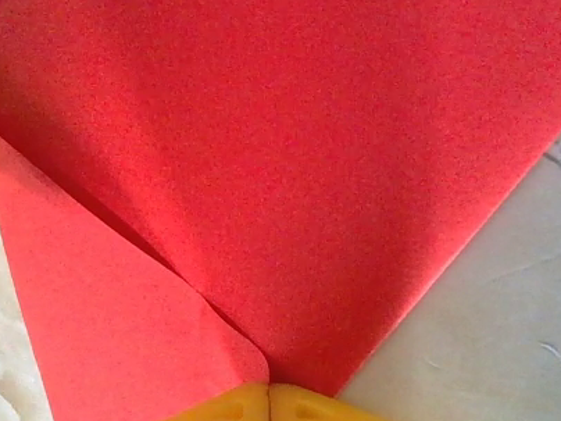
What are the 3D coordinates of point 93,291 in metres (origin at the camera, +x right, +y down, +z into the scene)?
(-0.038, 0.017, 0.111)

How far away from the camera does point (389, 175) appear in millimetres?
74

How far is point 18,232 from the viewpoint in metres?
0.121

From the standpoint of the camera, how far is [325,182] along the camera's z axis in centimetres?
7.9

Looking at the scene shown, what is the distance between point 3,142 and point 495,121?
0.327 feet

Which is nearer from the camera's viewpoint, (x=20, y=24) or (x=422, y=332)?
(x=422, y=332)

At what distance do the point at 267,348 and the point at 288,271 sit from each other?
1.5 centimetres

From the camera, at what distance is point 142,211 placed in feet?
0.324

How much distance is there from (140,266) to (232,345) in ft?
0.077

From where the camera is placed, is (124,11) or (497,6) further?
(124,11)

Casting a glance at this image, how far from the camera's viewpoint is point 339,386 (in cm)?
8.5

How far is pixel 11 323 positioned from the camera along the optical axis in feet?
0.436

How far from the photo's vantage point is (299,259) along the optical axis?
0.276ft

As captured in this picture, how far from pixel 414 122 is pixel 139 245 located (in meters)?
0.056

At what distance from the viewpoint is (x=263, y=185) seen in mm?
84

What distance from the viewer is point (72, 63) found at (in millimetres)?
100

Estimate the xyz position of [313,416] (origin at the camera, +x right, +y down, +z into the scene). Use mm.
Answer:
(5, 30, 79)

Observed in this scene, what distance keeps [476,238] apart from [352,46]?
0.030m

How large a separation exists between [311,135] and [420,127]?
16 mm

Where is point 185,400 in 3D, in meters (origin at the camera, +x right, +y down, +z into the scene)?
(-0.018, 0.036, 0.104)

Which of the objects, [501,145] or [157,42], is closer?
[501,145]
